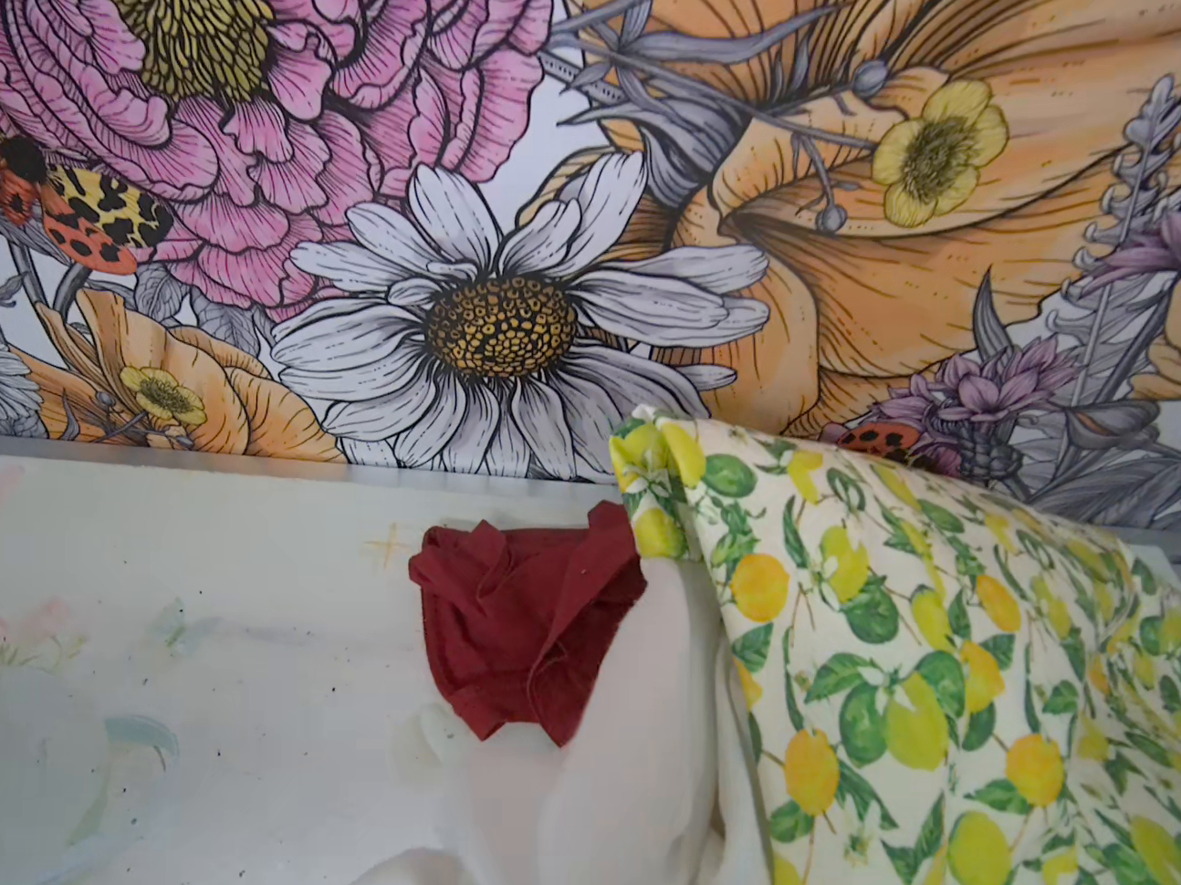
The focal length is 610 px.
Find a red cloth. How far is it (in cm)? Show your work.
Position in the image: (527, 597)
Edge pixels: (519, 529), (552, 738)
Span in the image = √((552 - 519)² + (738 - 529)²) = 212 px
Real span ≈ 13.3 cm
Distance from the camera = focal length · real span / span in the image = 610 · 13.3 / 212 = 38.3 cm
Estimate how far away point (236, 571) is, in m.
0.44
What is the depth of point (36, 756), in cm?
36.9
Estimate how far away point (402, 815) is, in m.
0.35
